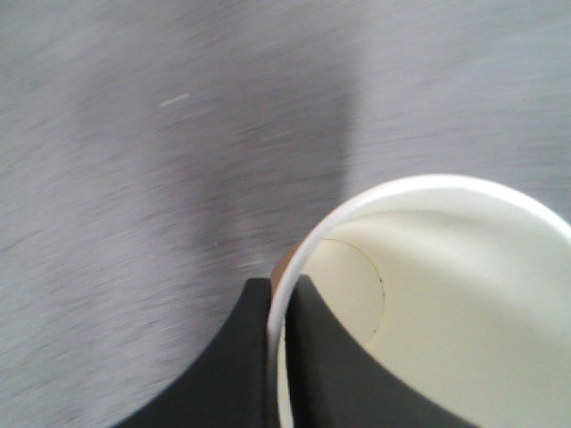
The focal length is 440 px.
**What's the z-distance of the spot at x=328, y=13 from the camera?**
About 0.305 m

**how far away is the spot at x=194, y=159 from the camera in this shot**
About 0.286 m

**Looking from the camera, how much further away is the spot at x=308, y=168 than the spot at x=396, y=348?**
About 0.120 m

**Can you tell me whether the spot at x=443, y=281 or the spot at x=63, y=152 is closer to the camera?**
The spot at x=443, y=281

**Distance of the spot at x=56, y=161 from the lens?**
About 0.278 m

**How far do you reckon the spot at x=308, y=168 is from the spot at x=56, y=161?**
About 0.160 m

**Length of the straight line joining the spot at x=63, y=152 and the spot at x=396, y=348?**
About 0.227 m

